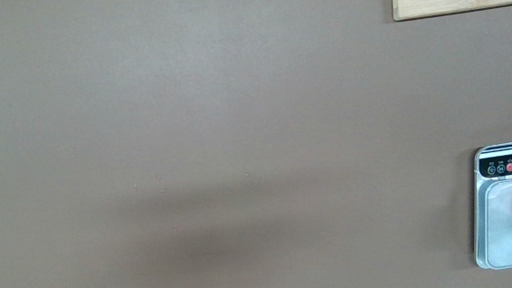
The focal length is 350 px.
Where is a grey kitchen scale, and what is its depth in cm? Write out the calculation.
Position in the image: (492, 163)
Edges: (493, 146), (493, 268)
Span in the image = 268 - 146 = 122 px
Actual span ≈ 19.6 cm
Depth = focal length × actual span / span in the image = 350 × 19.6 / 122 = 56.2 cm
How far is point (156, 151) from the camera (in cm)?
53.2
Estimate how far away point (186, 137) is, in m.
0.529
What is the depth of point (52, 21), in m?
0.489
